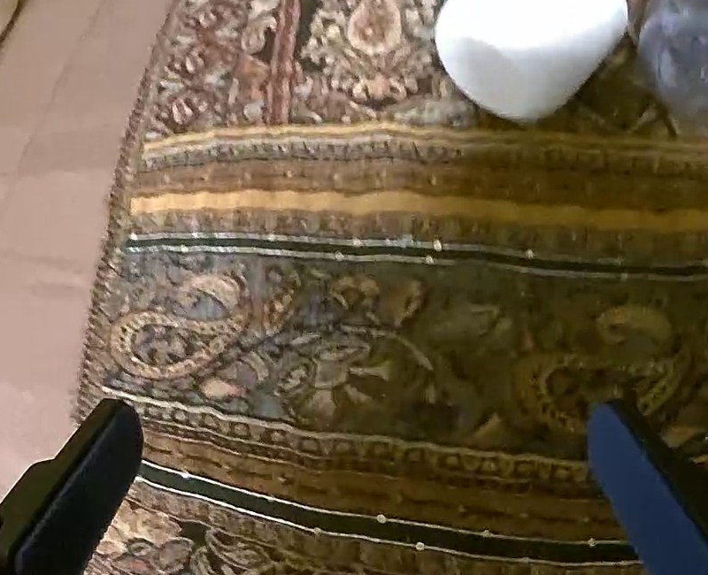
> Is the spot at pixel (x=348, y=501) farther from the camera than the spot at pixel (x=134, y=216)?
nope
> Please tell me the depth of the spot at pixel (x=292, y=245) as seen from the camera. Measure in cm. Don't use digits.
twenty-three centimetres
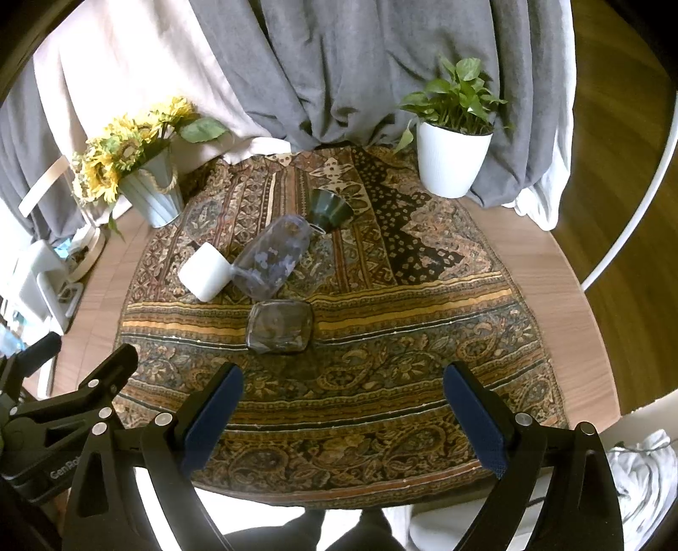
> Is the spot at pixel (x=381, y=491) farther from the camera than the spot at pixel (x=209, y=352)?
nope
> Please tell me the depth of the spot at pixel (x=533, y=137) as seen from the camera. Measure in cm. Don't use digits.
thirty centimetres
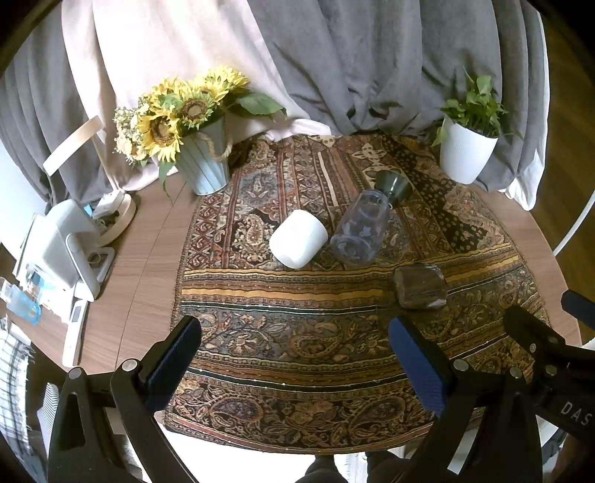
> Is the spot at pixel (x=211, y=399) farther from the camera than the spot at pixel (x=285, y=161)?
nope
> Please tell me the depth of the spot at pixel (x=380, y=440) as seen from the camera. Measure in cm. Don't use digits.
nineteen centimetres
